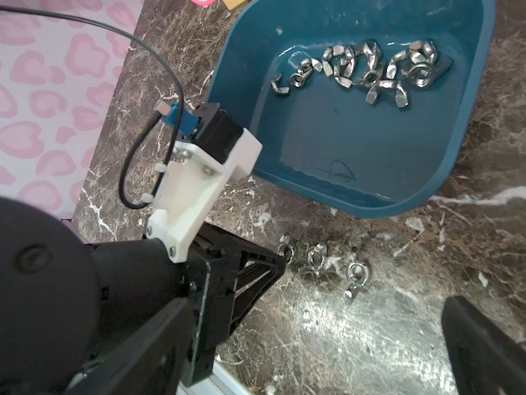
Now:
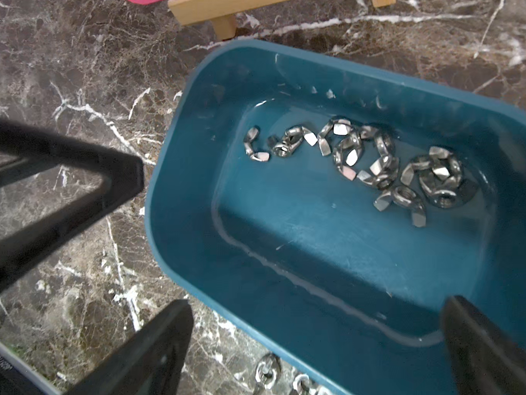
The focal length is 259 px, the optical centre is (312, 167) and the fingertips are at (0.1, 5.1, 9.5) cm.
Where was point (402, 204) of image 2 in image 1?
[387, 92]
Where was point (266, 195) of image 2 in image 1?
[287, 118]
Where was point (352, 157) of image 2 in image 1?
[348, 69]
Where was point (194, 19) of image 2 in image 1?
[237, 2]
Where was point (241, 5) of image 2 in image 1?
out of view
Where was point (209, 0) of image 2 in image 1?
out of view
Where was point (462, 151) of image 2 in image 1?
[435, 38]
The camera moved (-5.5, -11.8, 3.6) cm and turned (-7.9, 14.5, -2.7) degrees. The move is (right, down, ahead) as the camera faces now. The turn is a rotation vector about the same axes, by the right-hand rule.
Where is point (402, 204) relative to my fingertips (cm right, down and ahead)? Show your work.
In image 1: (387, 92)
Lens distortion: small
Corrected for the turn = (387, 92) rotated by (7.9, -14.5, 2.7) degrees = (326, 58)
Disparity in y = 58 - 204 = -146 px
Pixels from centre = 58 - 167 = -109 px
Depth = (focal length · move down - pixels from centre · move ahead) / disparity = (259 · (-11.8) - (-109) · 3.6) / (-146) = (-3056.2 - (-392.4)) / (-146) = -2663.8 / (-146) = 18.2 cm
Right of the camera = (x - centre x) · depth / focal length = (402 - 312) · 18.2 / 259 = 6.3 cm
Down from the camera = (y - centre y) · depth / focal length = (204 - 167) · 18.2 / 259 = 2.6 cm
From the fingertips = (right, down, depth) - fingertips = (6.3, 2.6, 18.2) - (0.1, 5.1, 9.5) = (6.2, -2.5, 8.7) cm
Would the fingertips close on that exact spot? no
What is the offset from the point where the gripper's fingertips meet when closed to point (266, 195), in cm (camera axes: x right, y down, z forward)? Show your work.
In image 1: (287, 118)
Lens distortion: small
Corrected for the turn = (287, 118) rotated by (7.9, -14.5, 2.7) degrees = (219, 73)
Disparity in y = 73 - 195 = -122 px
Pixels from centre = 73 - 167 = -94 px
Depth = (focal length · move down - pixels from centre · move ahead) / disparity = (259 · (-11.8) - (-94) · 3.6) / (-122) = (-3056.2 - (-338.4)) / (-122) = -2717.8 / (-122) = 22.3 cm
Right of the camera = (x - centre x) · depth / focal length = (266 - 312) · 22.3 / 259 = -4.0 cm
Down from the camera = (y - centre y) · depth / focal length = (195 - 167) · 22.3 / 259 = 2.4 cm
From the fingertips = (right, down, depth) - fingertips = (-4.0, 2.4, 22.3) - (0.1, 5.1, 9.5) = (-4.1, -2.7, 12.8) cm
Would the fingertips close on that exact spot? no
